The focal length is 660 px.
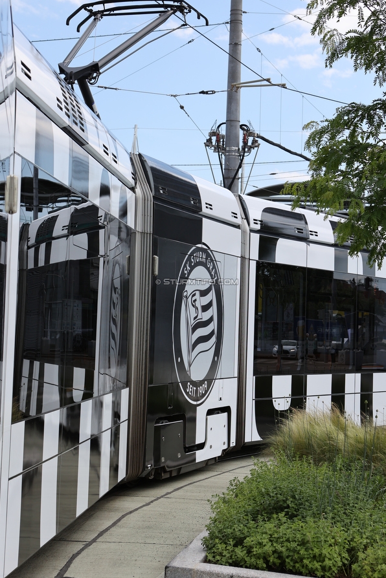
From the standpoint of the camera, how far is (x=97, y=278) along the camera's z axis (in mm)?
4977

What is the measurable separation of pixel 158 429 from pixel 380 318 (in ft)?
15.7

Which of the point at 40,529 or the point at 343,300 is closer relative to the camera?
the point at 40,529

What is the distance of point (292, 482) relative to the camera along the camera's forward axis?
4.83 metres

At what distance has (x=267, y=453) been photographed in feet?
25.1

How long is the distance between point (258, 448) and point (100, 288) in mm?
5027

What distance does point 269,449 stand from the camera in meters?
7.36

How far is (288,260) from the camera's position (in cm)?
854

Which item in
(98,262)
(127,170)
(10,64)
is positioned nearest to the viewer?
(10,64)

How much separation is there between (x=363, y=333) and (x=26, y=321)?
684 cm

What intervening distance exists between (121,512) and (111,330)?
1.69 metres

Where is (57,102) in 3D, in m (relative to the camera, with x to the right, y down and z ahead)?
(-0.85, -1.17, 4.13)

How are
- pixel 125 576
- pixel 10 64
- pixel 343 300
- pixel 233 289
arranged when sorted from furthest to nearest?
pixel 343 300
pixel 233 289
pixel 125 576
pixel 10 64

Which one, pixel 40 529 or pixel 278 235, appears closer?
pixel 40 529

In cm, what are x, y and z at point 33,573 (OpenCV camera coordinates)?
(-103, 184, 427)

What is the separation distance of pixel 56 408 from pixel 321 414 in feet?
13.9

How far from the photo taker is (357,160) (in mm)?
5425

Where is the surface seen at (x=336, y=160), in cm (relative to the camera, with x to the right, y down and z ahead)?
(117, -106, 538)

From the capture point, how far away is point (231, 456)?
8.72 metres

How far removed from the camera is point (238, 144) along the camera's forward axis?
1155cm

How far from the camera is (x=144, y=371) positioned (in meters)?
6.24

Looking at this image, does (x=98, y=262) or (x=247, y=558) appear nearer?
(x=247, y=558)

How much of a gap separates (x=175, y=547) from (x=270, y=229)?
4602mm
